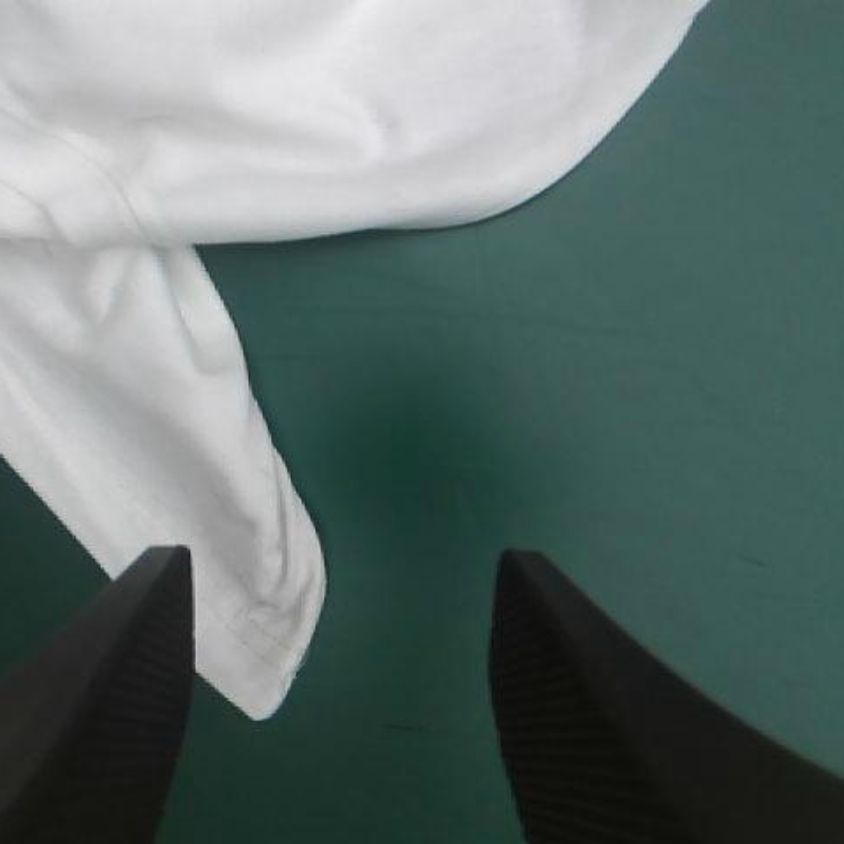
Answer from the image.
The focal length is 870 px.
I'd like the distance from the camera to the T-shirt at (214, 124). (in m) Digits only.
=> 0.248
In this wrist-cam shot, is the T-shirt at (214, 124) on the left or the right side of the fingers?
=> left
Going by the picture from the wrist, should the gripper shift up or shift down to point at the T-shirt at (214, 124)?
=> up
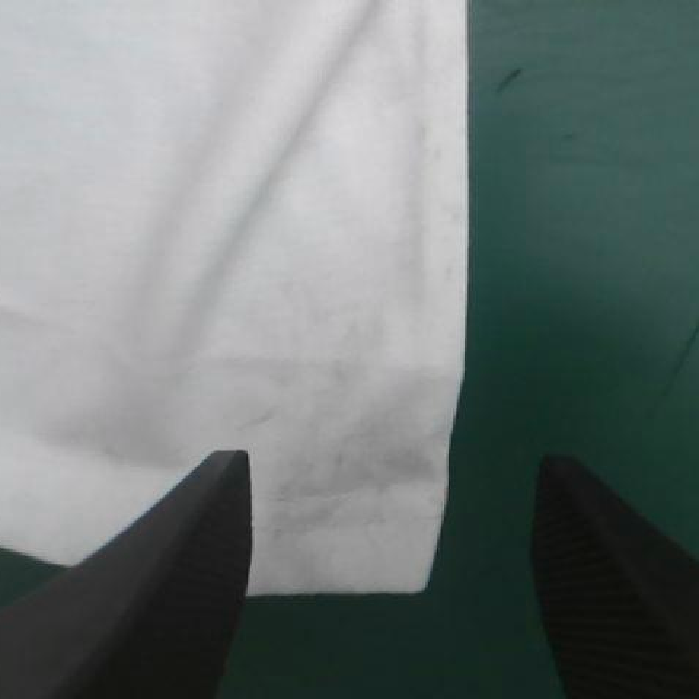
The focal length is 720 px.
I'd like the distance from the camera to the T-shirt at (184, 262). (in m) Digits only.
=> 0.161
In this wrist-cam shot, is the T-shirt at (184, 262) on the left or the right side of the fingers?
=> left
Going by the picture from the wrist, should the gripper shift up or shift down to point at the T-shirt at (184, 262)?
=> up
